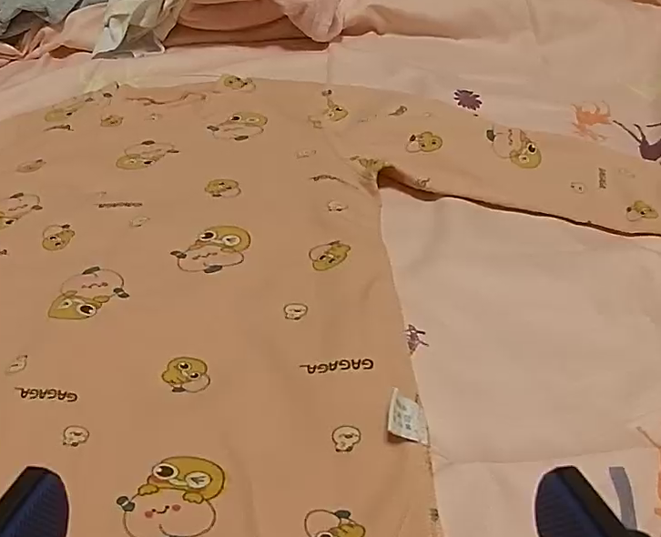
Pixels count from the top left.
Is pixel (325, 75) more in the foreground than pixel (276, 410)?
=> No.
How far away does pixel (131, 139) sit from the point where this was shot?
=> Somewhere near 445 millimetres.
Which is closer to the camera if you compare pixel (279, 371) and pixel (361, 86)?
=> Should be pixel (279, 371).
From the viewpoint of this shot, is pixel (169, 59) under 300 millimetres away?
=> No.
